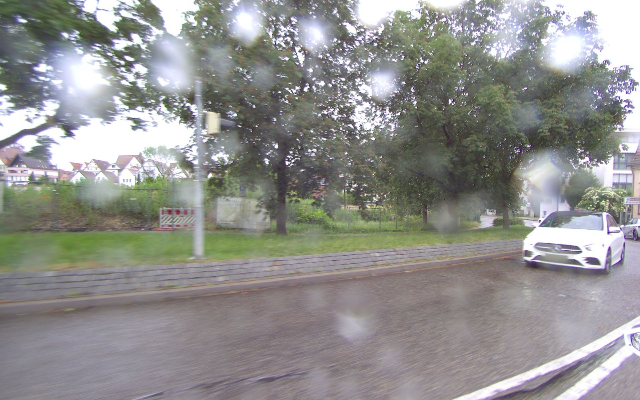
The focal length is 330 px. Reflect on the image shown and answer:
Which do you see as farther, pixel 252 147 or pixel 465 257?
pixel 252 147

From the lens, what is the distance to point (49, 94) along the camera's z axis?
254 inches

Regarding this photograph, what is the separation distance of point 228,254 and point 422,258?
15.8 ft

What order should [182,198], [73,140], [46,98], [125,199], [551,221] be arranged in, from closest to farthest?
1. [46,98]
2. [73,140]
3. [551,221]
4. [125,199]
5. [182,198]

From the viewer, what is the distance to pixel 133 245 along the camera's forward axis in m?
6.68

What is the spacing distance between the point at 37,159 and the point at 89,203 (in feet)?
34.2

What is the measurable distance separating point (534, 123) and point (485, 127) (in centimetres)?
181

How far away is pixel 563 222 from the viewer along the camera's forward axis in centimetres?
856

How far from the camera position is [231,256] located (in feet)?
21.0

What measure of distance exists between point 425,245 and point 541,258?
10.1 ft

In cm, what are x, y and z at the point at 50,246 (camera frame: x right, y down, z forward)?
(-503, 79, 607)

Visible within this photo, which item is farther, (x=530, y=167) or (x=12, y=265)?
(x=530, y=167)

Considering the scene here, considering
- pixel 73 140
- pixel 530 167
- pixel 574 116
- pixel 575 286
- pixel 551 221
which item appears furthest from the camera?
pixel 530 167

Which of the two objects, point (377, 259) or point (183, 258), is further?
point (377, 259)

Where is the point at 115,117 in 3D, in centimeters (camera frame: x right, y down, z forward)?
(-499, -196, 792)

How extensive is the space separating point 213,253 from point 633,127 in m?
65.5

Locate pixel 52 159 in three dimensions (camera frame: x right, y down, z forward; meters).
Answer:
(-5.41, -0.83, 6.57)

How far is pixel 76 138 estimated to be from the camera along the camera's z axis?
6.85m

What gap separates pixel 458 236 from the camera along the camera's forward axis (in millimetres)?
11475

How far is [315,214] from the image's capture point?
25061mm

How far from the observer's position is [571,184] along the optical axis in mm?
49232

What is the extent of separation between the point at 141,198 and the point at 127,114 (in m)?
10.7

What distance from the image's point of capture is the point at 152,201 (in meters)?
17.9
